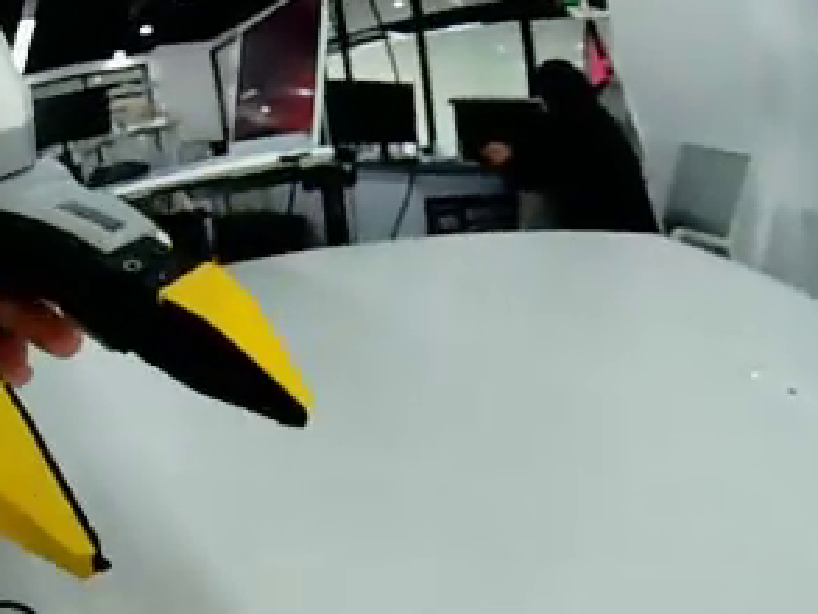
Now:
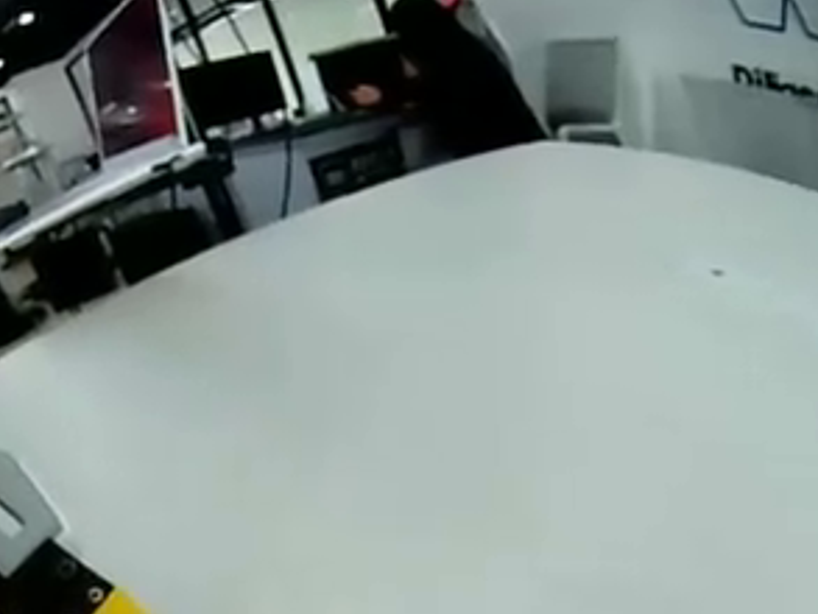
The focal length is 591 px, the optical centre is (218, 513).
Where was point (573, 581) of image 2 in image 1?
out of view
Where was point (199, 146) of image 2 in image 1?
[328, 150]
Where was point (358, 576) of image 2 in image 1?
[397, 564]
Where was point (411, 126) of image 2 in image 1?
[532, 192]
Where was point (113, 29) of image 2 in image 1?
[271, 20]
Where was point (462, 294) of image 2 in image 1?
[548, 347]
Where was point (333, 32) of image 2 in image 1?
[479, 81]
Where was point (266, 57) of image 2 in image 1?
[408, 89]
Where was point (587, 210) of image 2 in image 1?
[683, 306]
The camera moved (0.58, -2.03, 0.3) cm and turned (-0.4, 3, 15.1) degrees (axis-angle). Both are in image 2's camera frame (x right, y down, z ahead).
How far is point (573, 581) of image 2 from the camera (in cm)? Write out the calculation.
Match in image 1: out of view, so can't triangulate
Depth by eye ≈ 16.2 cm
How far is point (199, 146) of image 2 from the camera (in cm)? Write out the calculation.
Match in image 1: (328, 150)
Lens distortion: too large to triangulate
Depth by eye ≈ 58.6 cm
